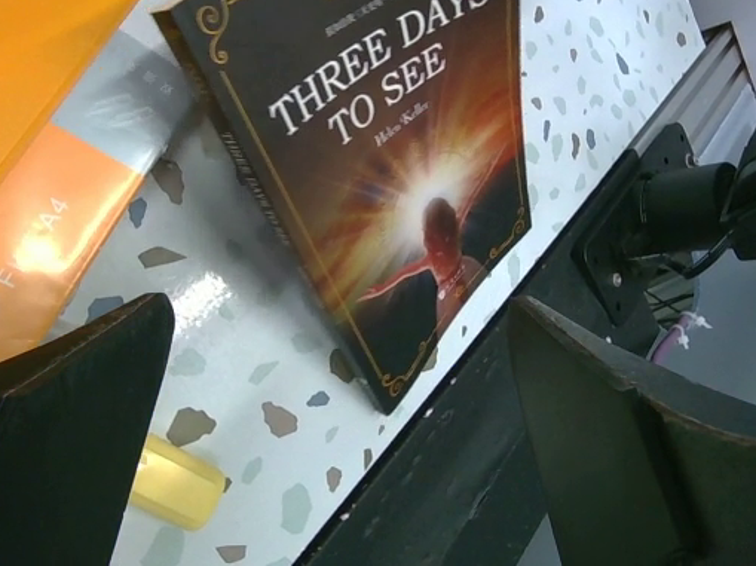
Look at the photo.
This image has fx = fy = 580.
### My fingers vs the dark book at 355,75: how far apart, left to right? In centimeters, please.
Right 0.3 centimeters

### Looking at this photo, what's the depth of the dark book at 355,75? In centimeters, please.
21.5 centimeters

